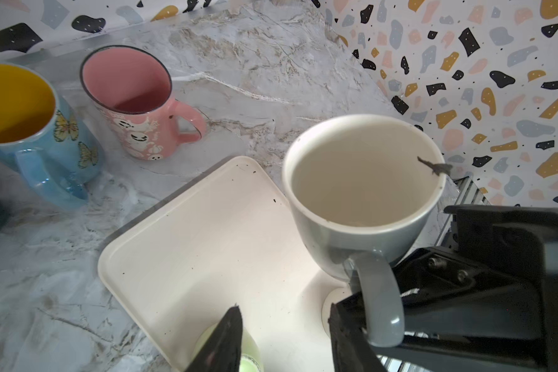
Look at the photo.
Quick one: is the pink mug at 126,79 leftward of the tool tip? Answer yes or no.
Yes
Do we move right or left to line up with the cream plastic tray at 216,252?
Left
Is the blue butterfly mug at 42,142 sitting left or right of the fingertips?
Left
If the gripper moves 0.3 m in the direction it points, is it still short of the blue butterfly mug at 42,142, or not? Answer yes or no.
No
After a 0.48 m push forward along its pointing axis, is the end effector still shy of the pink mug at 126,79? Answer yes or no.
No
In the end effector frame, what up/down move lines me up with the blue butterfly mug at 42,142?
0.041 m up
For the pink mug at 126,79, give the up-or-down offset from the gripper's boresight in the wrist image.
0.094 m up
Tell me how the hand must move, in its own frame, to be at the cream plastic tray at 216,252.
0.107 m left / 0.132 m down / 0.201 m forward
